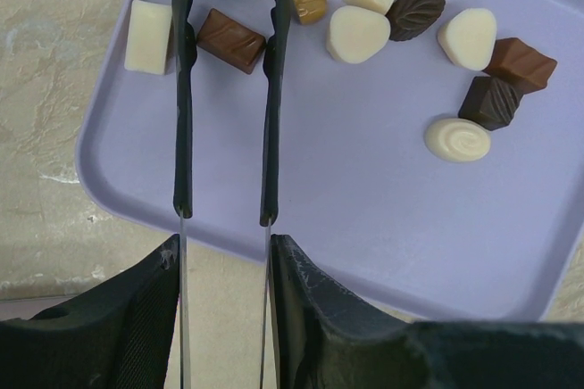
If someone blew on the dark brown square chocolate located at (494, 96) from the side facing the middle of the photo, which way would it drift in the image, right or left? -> Right.
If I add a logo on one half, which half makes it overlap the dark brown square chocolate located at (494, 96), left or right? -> Right.
